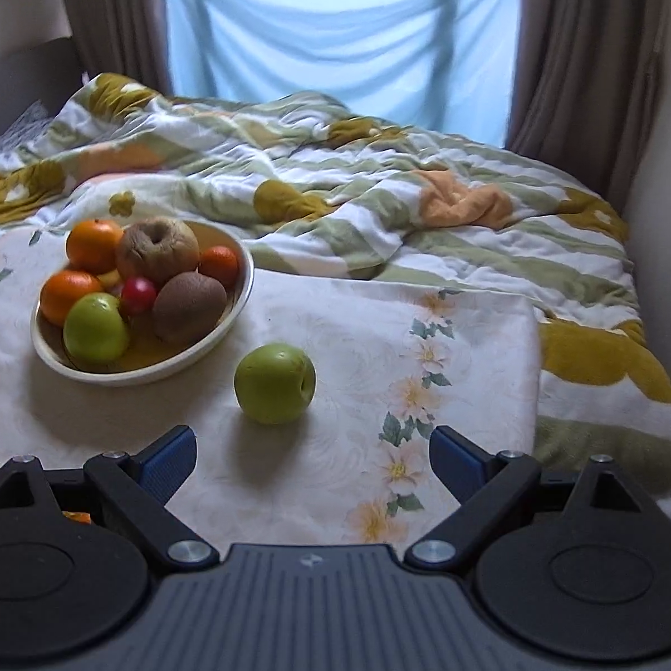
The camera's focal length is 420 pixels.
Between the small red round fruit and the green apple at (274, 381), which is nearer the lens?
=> green apple
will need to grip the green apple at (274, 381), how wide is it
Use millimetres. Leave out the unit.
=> 50
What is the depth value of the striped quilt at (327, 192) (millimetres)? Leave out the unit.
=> 825
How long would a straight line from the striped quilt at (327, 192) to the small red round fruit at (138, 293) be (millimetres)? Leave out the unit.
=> 623
